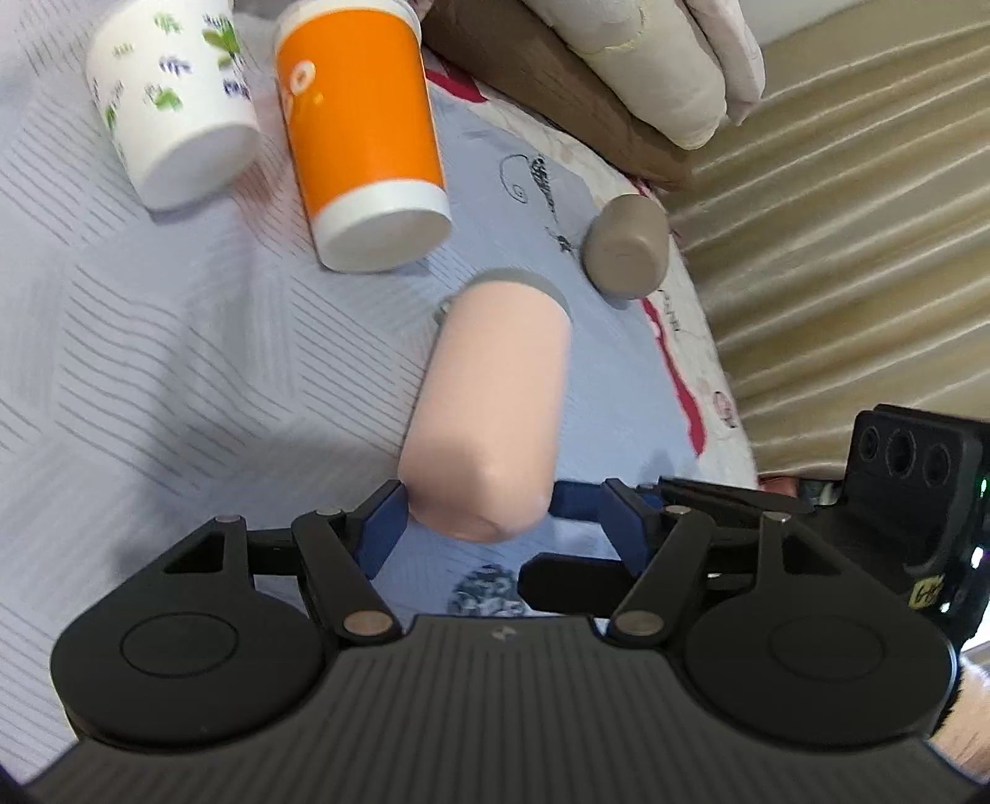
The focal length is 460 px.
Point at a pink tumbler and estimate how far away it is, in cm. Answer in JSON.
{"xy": [479, 453], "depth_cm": 15.8}
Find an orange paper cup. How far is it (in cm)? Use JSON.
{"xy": [348, 62], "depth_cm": 15.9}
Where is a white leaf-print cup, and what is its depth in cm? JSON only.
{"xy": [166, 82], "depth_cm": 9.7}
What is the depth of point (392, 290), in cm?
22.0
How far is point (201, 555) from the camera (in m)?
0.077
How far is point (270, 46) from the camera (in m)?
0.191
